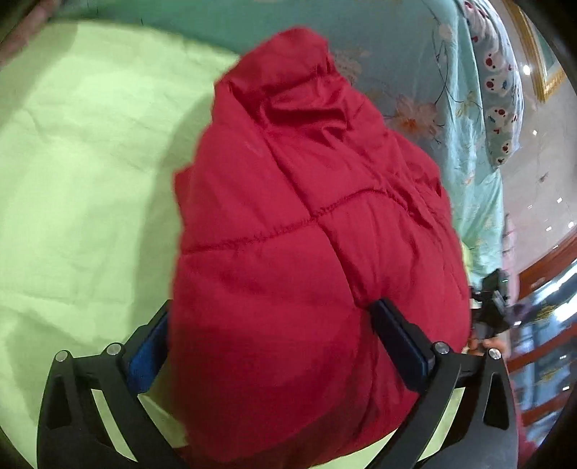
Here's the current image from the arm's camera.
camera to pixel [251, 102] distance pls About 0.127 m
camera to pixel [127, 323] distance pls About 0.087 m
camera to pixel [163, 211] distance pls About 0.123 m
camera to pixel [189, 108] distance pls About 0.150 m
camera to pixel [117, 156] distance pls About 0.108 m
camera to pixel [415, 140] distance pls About 0.299 m
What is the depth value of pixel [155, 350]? About 0.072 m
